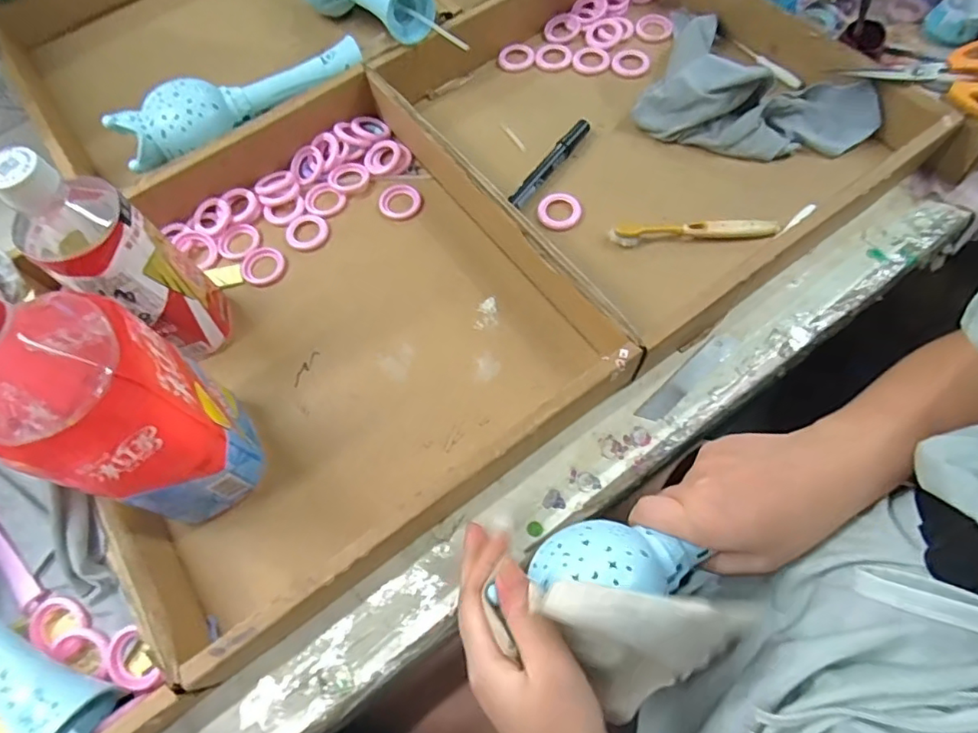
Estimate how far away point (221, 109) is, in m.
0.493
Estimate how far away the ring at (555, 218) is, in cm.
48.9
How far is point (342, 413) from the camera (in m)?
0.401
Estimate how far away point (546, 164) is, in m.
0.501
